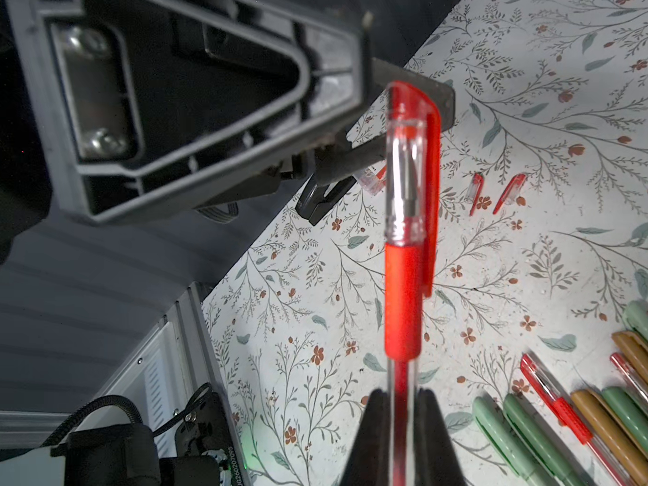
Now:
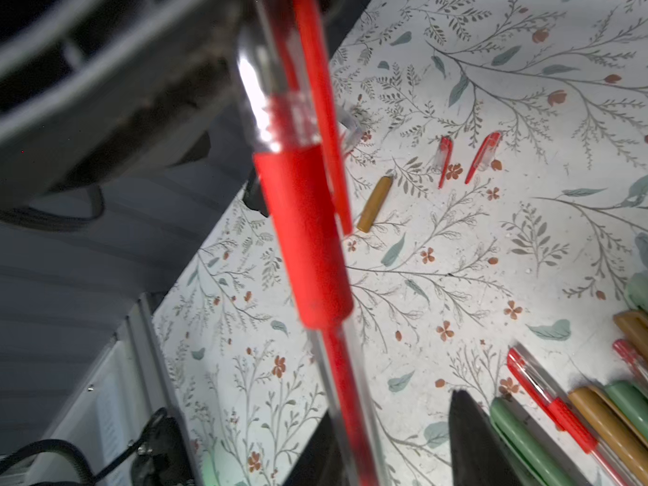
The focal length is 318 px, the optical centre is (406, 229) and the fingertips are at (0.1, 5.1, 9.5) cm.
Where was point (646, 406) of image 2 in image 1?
[634, 409]
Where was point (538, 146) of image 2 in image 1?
[558, 189]
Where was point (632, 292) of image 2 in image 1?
[629, 316]
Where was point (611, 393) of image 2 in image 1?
[606, 397]
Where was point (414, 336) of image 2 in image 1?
[441, 338]
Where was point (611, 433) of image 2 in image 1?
[604, 428]
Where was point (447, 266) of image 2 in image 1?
[473, 281]
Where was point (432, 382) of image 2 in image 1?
[454, 378]
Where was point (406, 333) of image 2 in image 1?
[433, 335]
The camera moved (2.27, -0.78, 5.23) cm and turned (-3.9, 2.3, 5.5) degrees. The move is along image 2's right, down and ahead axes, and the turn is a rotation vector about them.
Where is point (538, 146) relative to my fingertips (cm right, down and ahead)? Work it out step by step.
Match in image 1: (558, 189)
Lens distortion: small
Corrected for the turn = (558, 189) rotated by (3.9, -2.3, -5.5) degrees = (539, 154)
Disparity in y = 154 − 146 = 8 px, too small to triangulate
Depth ≈ 26.8 cm
Right of the camera ≈ 11.2 cm
Down from the camera ≈ -6.5 cm
Offset = (right, down, depth) − fingertips = (11.2, -6.5, 26.8) − (0.1, 5.1, 9.5) = (11.1, -11.6, 17.3) cm
Between the fingers? no
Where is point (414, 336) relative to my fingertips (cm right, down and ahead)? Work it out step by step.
Match in image 1: (441, 338)
Lens distortion: small
Corrected for the turn = (441, 338) rotated by (3.9, -2.3, -5.5) degrees = (437, 311)
Disparity in y = 311 − 336 = -25 px
Pixels from centre = 311 − 229 = 82 px
Depth = (focal length × move down − pixels from centre × move ahead) ÷ disparity = (318 × (-0.78) − 82 × 5.23) ÷ (-25) = (-248.04 − 428.86) ÷ (-25) = -676.9 ÷ (-25) = 27.1 cm
Right of the camera ≈ 0.7 cm
Down from the camera ≈ 8.5 cm
Offset = (right, down, depth) − fingertips = (0.7, 8.5, 27.1) − (0.1, 5.1, 9.5) = (0.6, 3.4, 17.6) cm
Between the fingers? no
